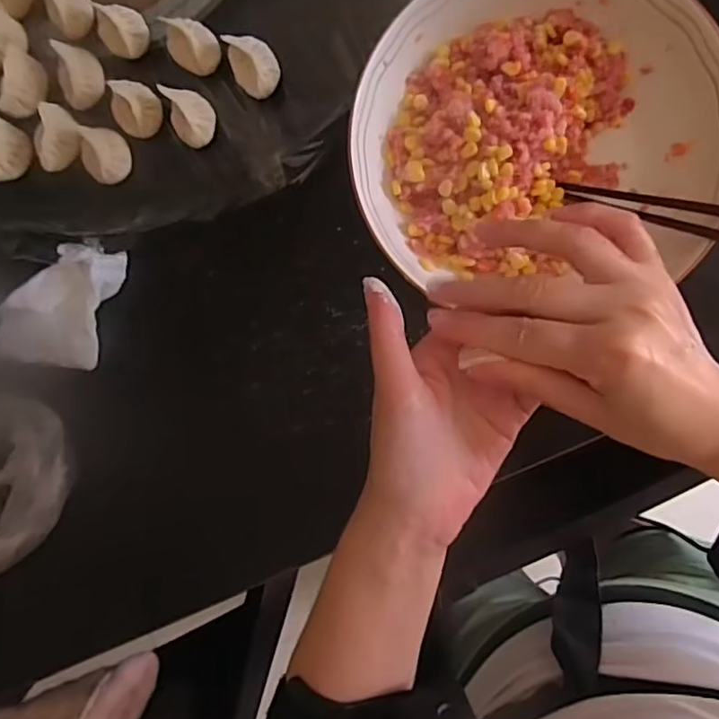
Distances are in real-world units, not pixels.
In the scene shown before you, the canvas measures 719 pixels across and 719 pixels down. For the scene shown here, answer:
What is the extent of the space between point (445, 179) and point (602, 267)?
0.209 metres

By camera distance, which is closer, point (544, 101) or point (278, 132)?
point (544, 101)

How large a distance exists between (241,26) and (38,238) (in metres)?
0.248

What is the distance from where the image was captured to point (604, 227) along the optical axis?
252 millimetres

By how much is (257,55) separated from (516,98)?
0.203 metres

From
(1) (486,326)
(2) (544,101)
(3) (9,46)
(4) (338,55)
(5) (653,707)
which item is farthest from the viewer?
(3) (9,46)

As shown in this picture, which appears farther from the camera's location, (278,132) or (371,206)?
(278,132)

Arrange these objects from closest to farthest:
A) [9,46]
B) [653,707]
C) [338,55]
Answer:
[653,707] < [338,55] < [9,46]

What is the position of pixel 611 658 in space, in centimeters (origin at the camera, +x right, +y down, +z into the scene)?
(15.3, 17.7, 34.0)

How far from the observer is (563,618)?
14.20 inches

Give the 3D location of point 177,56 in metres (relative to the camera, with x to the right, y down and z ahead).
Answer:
(-0.139, -0.242, 0.489)

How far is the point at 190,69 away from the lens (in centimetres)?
48.8

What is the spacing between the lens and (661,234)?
0.378 meters

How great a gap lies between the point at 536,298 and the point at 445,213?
20.7 cm

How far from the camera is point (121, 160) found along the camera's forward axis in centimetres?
50.6

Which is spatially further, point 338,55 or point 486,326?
point 338,55

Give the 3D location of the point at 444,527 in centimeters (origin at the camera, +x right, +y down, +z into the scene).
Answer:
(4.2, 7.7, 27.3)

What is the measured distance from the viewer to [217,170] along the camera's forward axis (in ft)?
1.636

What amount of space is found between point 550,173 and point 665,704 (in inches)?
13.67

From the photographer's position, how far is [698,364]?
0.777 feet

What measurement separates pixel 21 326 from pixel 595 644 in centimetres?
50.2

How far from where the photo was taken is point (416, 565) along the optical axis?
27.7 cm

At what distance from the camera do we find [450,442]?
0.271 m
